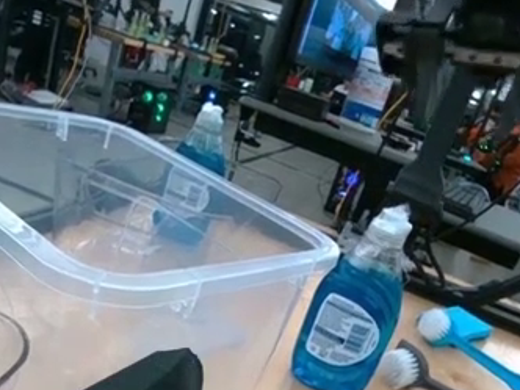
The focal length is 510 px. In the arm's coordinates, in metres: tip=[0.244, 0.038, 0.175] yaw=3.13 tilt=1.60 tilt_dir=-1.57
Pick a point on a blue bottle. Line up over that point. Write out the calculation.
Blue bottle: pixel (190, 196)
Where the gripper would land: below the image
Error right in the image ~ -0.095 m
Error up in the image ~ 0.274 m
Image right, in the arm's axes = (cos(yaw), sin(yaw)) = (cos(3.13), sin(3.13)) = (-1.000, 0.012)
Image up, in the arm's axes = (-sin(yaw), cos(yaw)) = (-0.012, -1.000)
Move = error right * image right + error up * image up = -0.095 * (-1.000, 0.012) + 0.274 * (-0.012, -1.000) = (0.092, -0.275) m
Target = tip + move = (0.244, 0.038) + (0.092, -0.275) = (0.336, -0.237) m
Distance to move = sqrt(0.092**2 + (-0.275)**2) = 0.290 m
Already lined up (within 0.02 m)? 0.290 >= 0.02, so no
